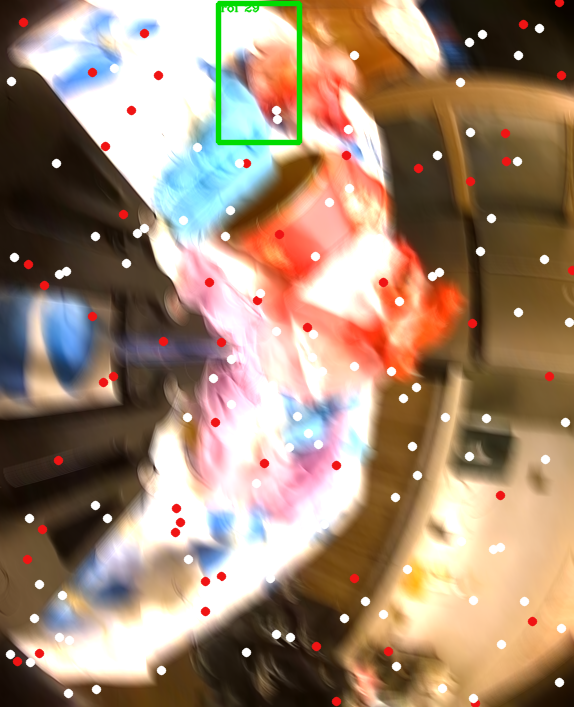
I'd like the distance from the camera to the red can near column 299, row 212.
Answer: Around 11.7cm.
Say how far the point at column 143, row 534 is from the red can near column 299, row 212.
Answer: Around 19.8cm.
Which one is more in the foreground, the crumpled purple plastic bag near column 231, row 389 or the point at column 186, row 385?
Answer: The point at column 186, row 385.
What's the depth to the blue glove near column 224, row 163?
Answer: Around 10.7cm.
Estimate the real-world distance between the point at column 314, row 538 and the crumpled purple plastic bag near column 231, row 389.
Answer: Around 34.5cm.
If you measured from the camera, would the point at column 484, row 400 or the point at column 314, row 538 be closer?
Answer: The point at column 314, row 538.
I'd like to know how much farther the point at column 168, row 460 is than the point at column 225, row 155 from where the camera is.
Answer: Around 2.6cm.
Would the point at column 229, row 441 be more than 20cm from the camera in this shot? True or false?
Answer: False.
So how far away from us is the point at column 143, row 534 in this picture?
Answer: Around 11.4cm.
